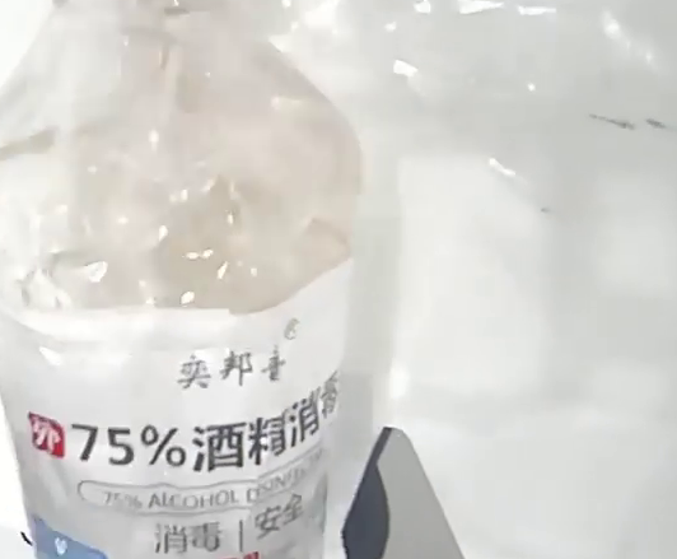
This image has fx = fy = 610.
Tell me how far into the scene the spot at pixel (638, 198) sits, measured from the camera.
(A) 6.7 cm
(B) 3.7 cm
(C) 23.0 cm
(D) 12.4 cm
D

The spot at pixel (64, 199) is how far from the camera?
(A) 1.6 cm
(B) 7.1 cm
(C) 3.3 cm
B

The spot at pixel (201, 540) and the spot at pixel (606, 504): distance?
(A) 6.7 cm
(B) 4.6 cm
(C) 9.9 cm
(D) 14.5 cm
C

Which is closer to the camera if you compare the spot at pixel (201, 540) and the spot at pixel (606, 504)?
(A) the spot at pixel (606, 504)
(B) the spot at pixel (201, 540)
B

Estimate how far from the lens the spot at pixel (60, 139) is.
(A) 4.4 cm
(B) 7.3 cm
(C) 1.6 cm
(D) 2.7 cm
B

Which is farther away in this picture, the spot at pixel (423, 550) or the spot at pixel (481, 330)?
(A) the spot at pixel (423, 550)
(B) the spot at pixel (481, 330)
B

